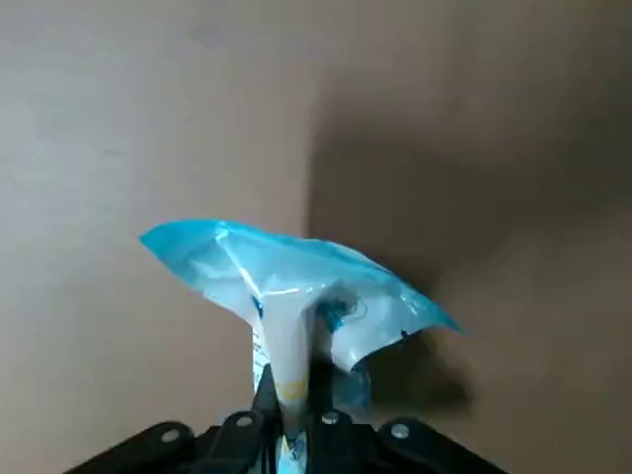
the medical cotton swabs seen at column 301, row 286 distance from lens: 12.5 centimeters.
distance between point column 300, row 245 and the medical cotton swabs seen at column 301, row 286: 1.2 centimeters.
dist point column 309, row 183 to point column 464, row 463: 10.9 centimeters.
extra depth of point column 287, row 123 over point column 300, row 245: 2.8 centimeters.
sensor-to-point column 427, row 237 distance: 17.3 centimeters.
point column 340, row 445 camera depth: 9.7 centimeters.
